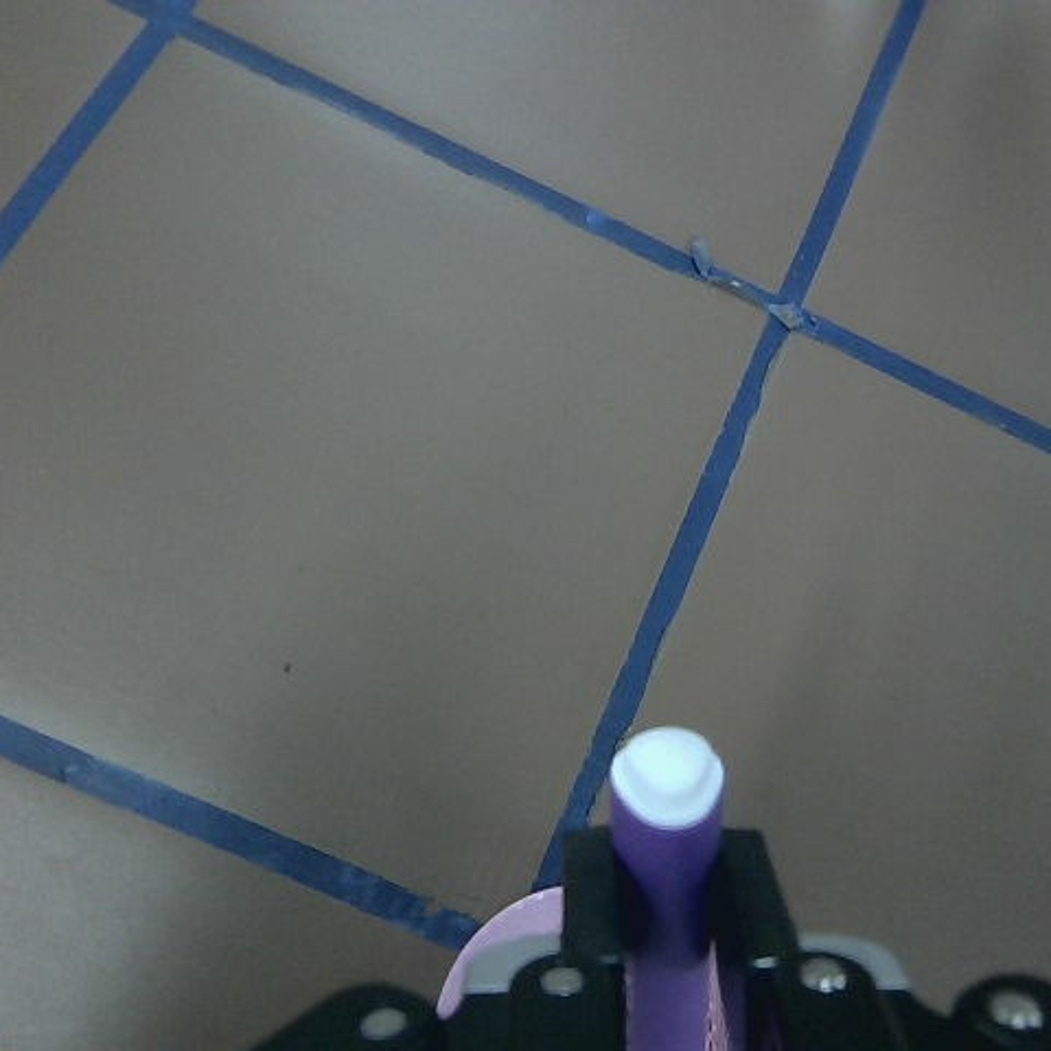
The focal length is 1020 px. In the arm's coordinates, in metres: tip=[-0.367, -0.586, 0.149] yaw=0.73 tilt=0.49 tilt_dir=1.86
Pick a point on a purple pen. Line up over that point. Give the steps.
Purple pen: at (660, 879)
Going straight down, the gripper lands at: (662, 893)
Error right in the picture ≈ -0.003 m
Error up in the picture ≈ 0.003 m
Picture right, in the arm's axes = (cos(yaw), sin(yaw)) = (cos(0.73), sin(0.73)) = (0.745, 0.667)
Picture up, in the arm's axes = (-sin(yaw), cos(yaw)) = (-0.667, 0.745)
Move = error right × picture right + error up × picture up = -0.003 × (0.745, 0.667) + 0.003 × (-0.667, 0.745) = (-0.004, 0.000) m
Target = tip + move = (-0.367, -0.586) + (-0.004, 0.000) = (-0.371, -0.586) m
Distance to move = √((-0.004)² + 0.000²) = 0.004 m
Lined up already (within 0.02 m)? 0.004 < 0.02, so yes
